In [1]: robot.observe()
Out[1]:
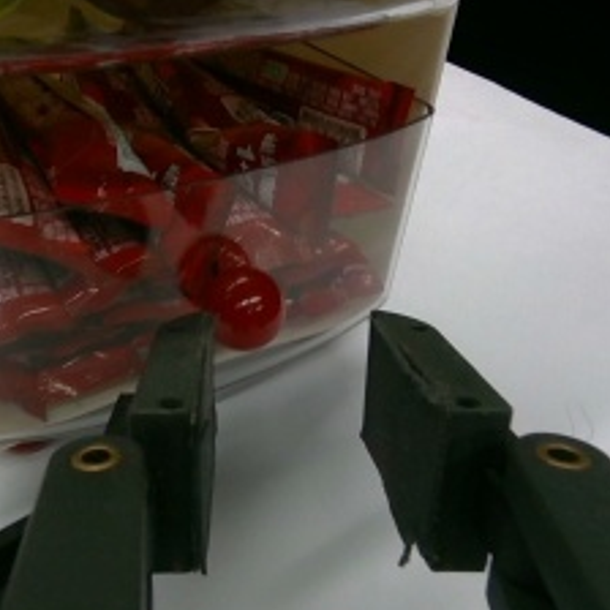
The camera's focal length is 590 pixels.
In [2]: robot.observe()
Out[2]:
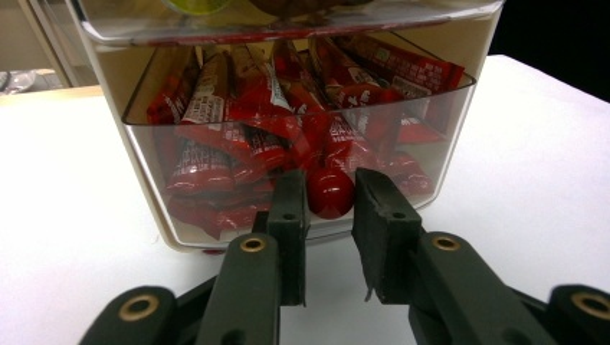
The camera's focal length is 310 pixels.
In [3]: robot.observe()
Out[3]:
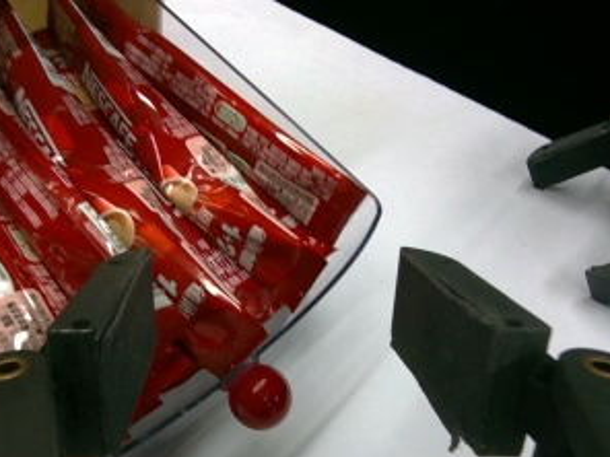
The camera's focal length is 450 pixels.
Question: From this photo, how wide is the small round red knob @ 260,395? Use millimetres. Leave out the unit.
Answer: 18

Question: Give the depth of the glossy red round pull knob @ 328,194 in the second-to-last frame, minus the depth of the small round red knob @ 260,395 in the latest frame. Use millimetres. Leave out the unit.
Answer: -31

